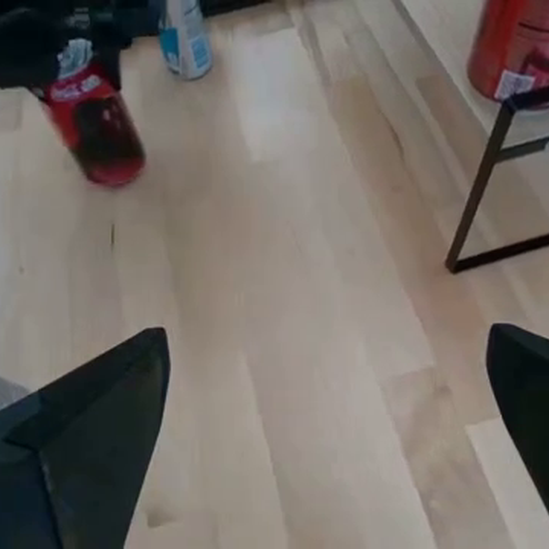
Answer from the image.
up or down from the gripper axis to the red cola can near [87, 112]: Up.
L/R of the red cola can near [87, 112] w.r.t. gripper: Left.
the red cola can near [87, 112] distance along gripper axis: 0.334 meters.
